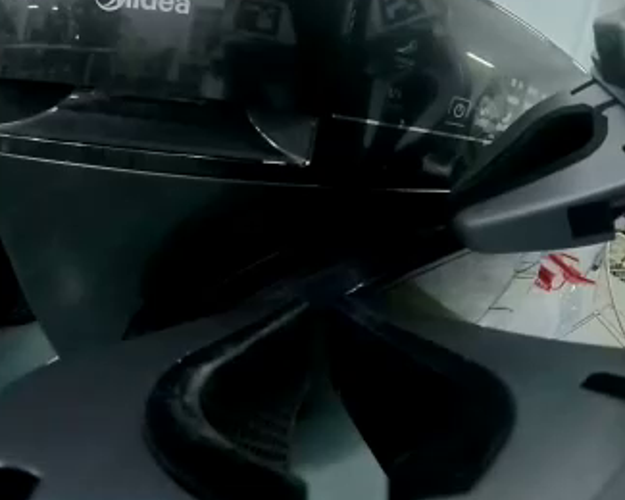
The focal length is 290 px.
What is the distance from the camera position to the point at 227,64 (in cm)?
11.1

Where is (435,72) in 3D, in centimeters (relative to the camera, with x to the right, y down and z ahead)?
(7.3, -9.8, 13.7)

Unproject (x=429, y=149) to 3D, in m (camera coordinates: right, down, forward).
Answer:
(0.076, -0.061, 0.169)

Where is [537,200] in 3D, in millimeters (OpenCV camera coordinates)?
(91, -14, 99)

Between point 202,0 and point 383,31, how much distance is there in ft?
0.30

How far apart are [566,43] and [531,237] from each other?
1.76m

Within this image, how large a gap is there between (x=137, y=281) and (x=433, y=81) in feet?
0.73

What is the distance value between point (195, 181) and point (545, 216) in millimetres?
165

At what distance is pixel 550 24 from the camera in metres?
0.84

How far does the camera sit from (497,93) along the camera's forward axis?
0.16 m

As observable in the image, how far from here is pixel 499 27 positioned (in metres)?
0.13

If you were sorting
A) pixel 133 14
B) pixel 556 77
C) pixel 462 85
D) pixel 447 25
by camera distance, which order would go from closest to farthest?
pixel 133 14 < pixel 447 25 < pixel 462 85 < pixel 556 77

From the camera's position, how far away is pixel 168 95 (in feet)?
0.38

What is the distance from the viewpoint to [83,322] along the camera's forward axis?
7.66 inches

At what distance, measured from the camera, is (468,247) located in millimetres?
135

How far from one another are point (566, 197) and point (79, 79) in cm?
21.8

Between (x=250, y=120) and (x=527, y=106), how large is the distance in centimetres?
21.1

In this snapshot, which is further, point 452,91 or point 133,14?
point 452,91

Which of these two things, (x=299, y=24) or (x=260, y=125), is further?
(x=260, y=125)

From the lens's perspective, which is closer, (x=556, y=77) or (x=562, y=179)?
(x=562, y=179)

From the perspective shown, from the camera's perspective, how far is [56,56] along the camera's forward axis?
0.295ft

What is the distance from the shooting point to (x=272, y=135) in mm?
139

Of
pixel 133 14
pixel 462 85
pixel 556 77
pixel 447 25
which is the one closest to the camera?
pixel 133 14
